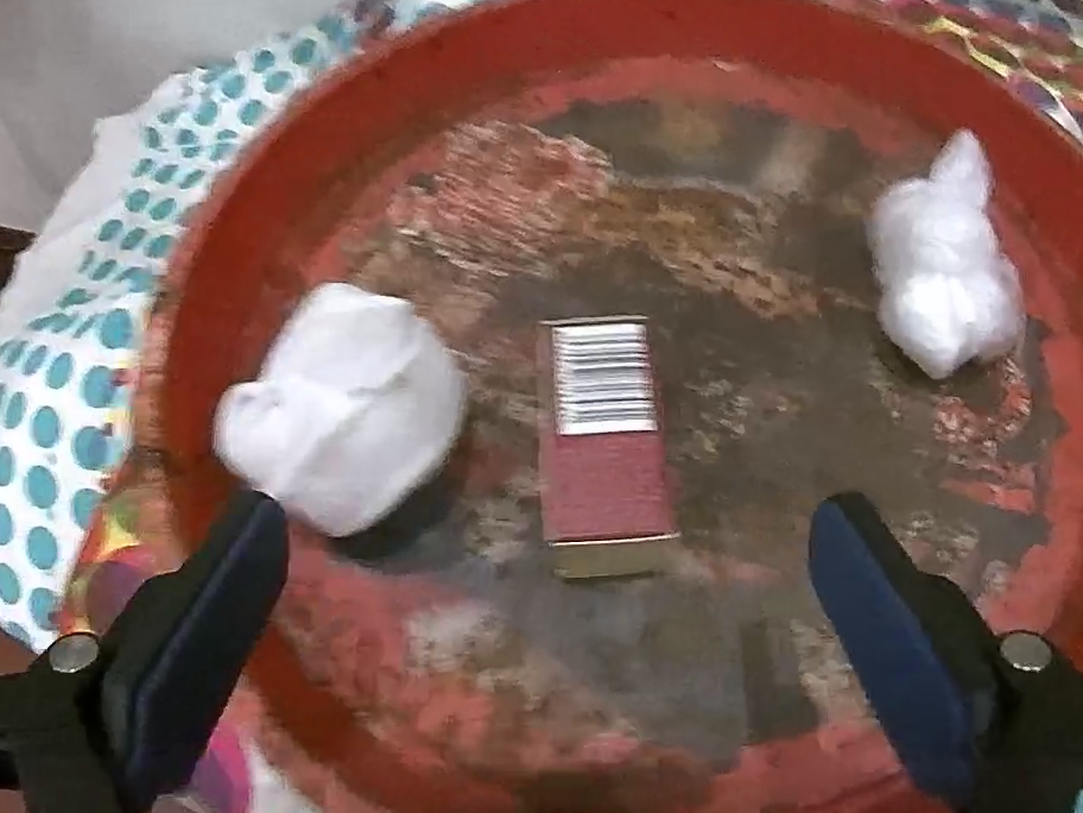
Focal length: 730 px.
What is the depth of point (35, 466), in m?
0.332
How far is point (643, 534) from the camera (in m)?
0.156
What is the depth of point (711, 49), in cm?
30.6
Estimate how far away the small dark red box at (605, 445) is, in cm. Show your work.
Real size ≈ 2.9 cm
Endpoints: (540, 453), (662, 440)
Size in the image = √((662 − 540)² + (453 − 440)²) = 123 px
Distance from the camera = focal length × real size / size in the image = 730 × 2.9 / 123 = 17.2 cm
